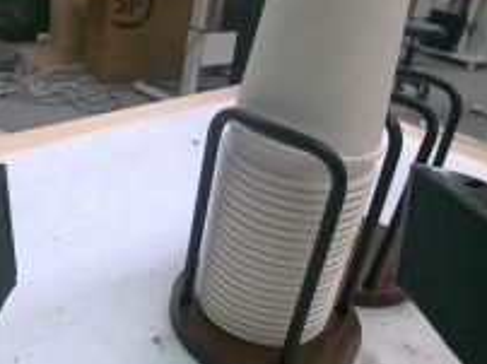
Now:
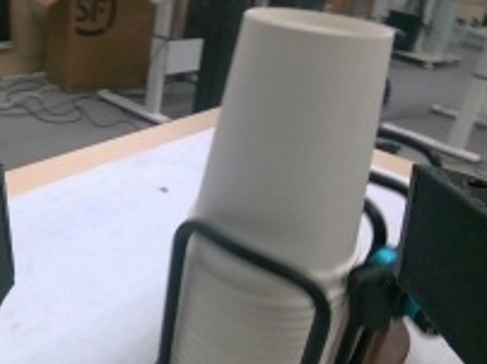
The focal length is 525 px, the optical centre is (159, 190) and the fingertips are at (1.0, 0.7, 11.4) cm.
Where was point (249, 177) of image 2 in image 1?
[284, 69]
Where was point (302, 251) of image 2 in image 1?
[331, 136]
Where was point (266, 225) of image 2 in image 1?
[299, 112]
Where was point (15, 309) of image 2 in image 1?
[56, 225]
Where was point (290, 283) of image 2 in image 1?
[317, 158]
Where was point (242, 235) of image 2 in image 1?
[275, 119]
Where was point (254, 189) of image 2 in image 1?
[288, 79]
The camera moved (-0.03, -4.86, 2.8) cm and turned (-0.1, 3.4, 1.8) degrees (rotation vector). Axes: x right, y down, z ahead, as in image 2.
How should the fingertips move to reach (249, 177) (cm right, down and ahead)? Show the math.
Match in image 1: (284, 69)
Lens distortion: small
Corrected for the turn = (284, 69) rotated by (0.1, -3.4, -1.8) degrees = (248, 66)
Disparity in y = 66 - 177 = -111 px
Pixels from centre = 66 - 190 = -124 px
Depth = (focal length * move down - pixels from centre * move ahead) / disparity = (525 * (-4.86) - (-124) * 2.8) / (-111) = (-2551.5 - (-347.2)) / (-111) = -2204.3 / (-111) = 19.9 cm
Right of the camera = (x - centre x) * depth / focal length = (249 - 159) * 19.9 / 525 = 3.4 cm
Down from the camera = (y - centre y) * depth / focal length = (177 - 190) * 19.9 / 525 = -0.5 cm
Offset = (right, down, depth) - fingertips = (3.4, -0.5, 19.9) - (1.0, 0.7, 11.4) = (2.4, -1.2, 8.5) cm
Between the fingers? no
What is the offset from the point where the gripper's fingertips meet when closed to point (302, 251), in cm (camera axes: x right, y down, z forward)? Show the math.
Match in image 1: (331, 136)
Lens distortion: small
Corrected for the turn = (331, 136) rotated by (0.1, -3.4, -1.8) degrees = (295, 131)
Disparity in y = 131 - 251 = -120 px
Pixels from centre = 131 - 190 = -59 px
Depth = (focal length * move down - pixels from centre * move ahead) / disparity = (525 * (-4.86) - (-59) * 2.8) / (-120) = (-2551.5 - (-165.2)) / (-120) = -2386.3 / (-120) = 19.9 cm
Right of the camera = (x - centre x) * depth / focal length = (302 - 159) * 19.9 / 525 = 5.4 cm
Down from the camera = (y - centre y) * depth / focal length = (251 - 190) * 19.9 / 525 = 2.3 cm
Offset = (right, down, depth) - fingertips = (5.4, 2.3, 19.9) - (1.0, 0.7, 11.4) = (4.4, 1.6, 8.5) cm
Between the fingers? no
